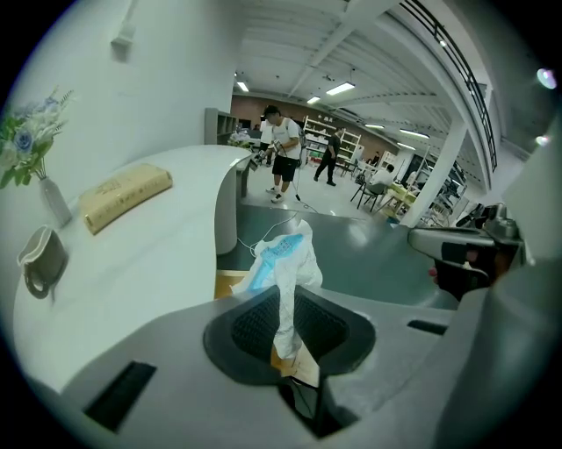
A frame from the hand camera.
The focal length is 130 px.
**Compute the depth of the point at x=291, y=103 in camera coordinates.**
approximately 4.245 meters

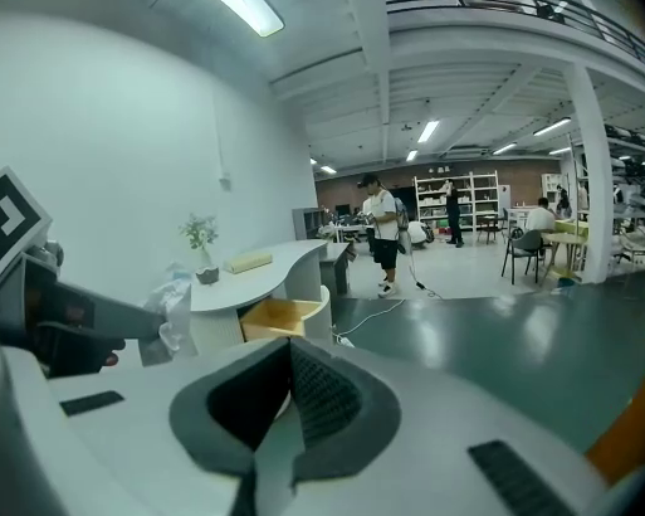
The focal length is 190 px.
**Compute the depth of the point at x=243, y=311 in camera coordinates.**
approximately 0.737 meters

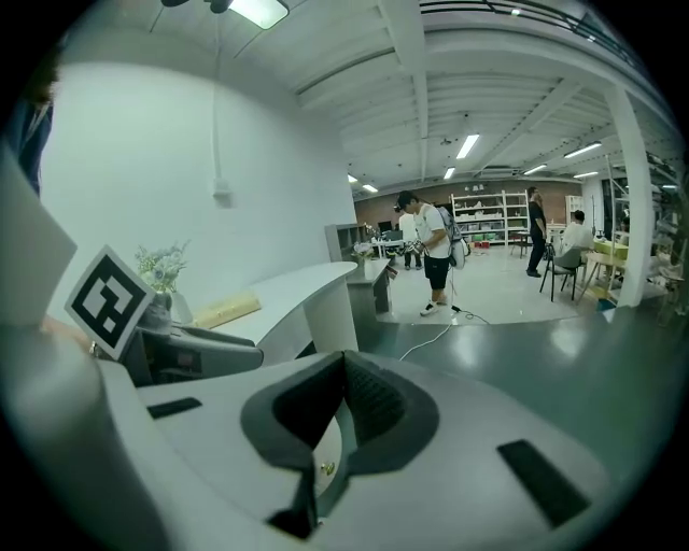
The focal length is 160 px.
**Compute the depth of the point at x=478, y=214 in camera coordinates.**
approximately 4.363 meters

